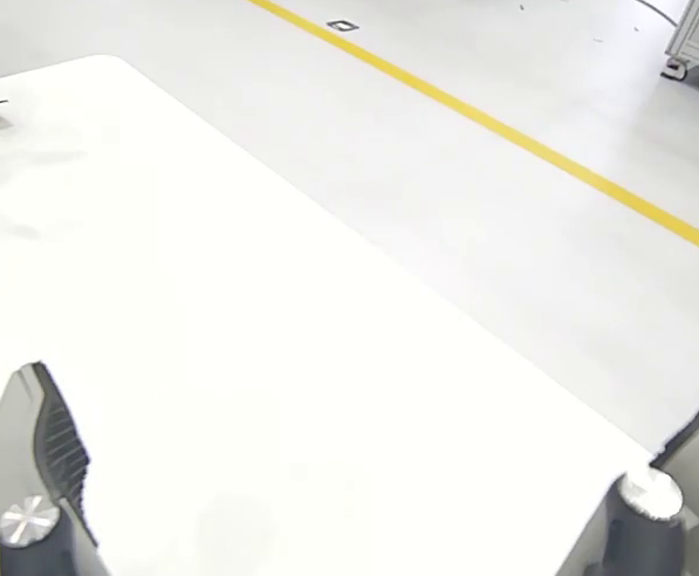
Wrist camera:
How far is the surface at <80, 24> from where the picture was taken?
a: 451 cm
b: 60 cm
c: 117 cm
d: 230 cm
d: 230 cm
What's the distance between the surface at <25, 521> and the surface at <515, 124>?
a: 143 cm
b: 355 cm
c: 225 cm
d: 558 cm
c: 225 cm
What's the z-distance of the surface at <148, 467> from the camera?
a: 34 cm
b: 72 cm
a: 34 cm
Compute the depth of the surface at <515, 124> in camera coordinates.
a: 100 cm
b: 47 cm
c: 454 cm
d: 213 cm
d: 213 cm
How far back from the lens is the surface at <25, 521>?
a: 4 cm
b: 15 cm
c: 8 cm
d: 28 cm
c: 8 cm
Could you estimate how far the surface at <125, 278> is from the camera?
a: 21 cm
b: 45 cm
b: 45 cm
Is the distance from the camera to the surface at <619, 446> greater than the distance to the surface at <679, 496>?
a: Yes
b: No
a: Yes
